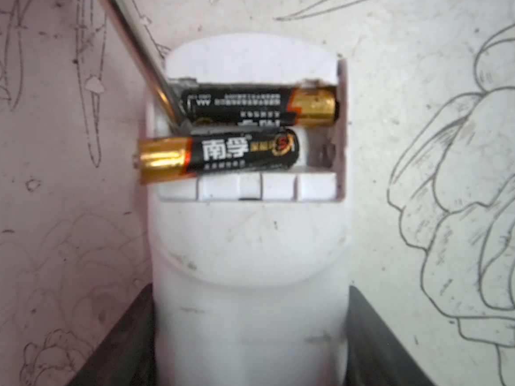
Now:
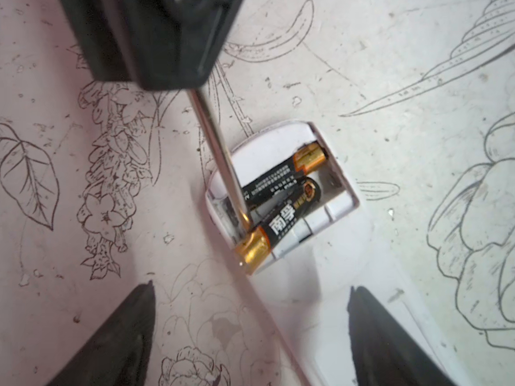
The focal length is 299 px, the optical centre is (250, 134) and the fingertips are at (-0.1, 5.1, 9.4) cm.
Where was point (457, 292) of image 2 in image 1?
[423, 267]
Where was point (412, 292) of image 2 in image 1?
[363, 268]
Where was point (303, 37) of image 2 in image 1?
out of view
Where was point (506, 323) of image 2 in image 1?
[486, 310]
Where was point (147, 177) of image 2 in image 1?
[4, 98]
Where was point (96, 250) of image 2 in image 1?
out of view
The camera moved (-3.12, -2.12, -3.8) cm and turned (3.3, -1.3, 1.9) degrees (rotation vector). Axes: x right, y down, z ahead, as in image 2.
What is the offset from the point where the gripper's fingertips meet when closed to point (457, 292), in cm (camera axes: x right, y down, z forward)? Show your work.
In image 1: (423, 267)
Lens distortion: small, but non-square pixels can throw off triangulation
Depth by eye ≈ 13.0 cm
Right of the camera ≈ 9.1 cm
Down from the camera ≈ 6.5 cm
Offset = (right, down, depth) - fingertips = (9.1, 6.5, 13.0) - (-0.1, 5.1, 9.4) = (9.2, 1.4, 3.6) cm
Between the fingers? no
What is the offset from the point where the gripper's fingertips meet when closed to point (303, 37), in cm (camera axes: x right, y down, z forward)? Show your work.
In image 1: out of view, so can't triangulate
Depth by eye ≈ 13.5 cm
Right of the camera ≈ 2.4 cm
Down from the camera ≈ -4.1 cm
Offset = (right, down, depth) - fingertips = (2.4, -4.1, 13.5) - (-0.1, 5.1, 9.4) = (2.5, -9.2, 4.1) cm
Between the fingers? no
